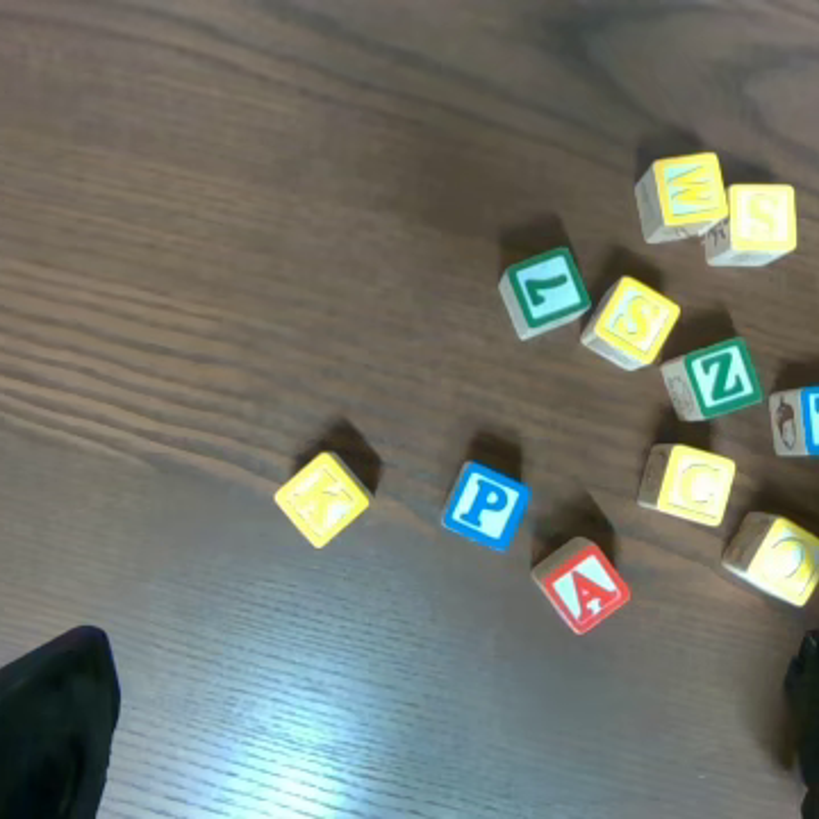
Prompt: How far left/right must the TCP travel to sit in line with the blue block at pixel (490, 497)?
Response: 0.7 inches to the right

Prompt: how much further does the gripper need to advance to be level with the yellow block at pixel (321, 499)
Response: 7.8 inches

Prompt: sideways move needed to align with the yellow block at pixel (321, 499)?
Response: 2.1 inches to the left

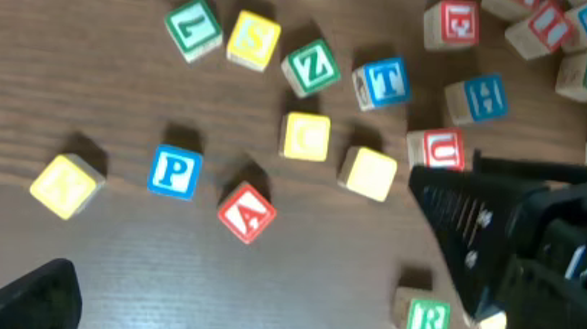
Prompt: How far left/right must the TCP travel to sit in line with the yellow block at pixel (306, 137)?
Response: 0.5 inches to the right

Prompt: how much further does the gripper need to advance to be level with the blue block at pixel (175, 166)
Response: 7.7 inches

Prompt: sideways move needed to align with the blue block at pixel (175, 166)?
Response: 3.0 inches to the left

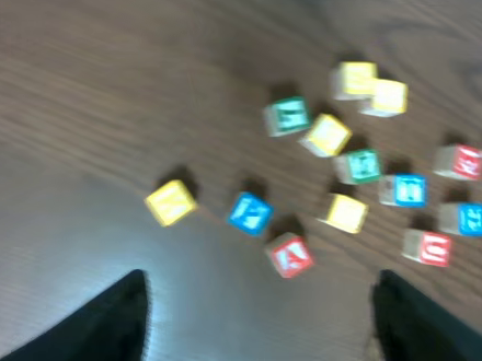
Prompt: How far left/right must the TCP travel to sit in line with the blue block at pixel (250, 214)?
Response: 0.3 inches to the left

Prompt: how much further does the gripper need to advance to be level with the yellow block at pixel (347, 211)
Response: 8.5 inches

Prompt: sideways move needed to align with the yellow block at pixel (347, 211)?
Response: 3.3 inches to the right

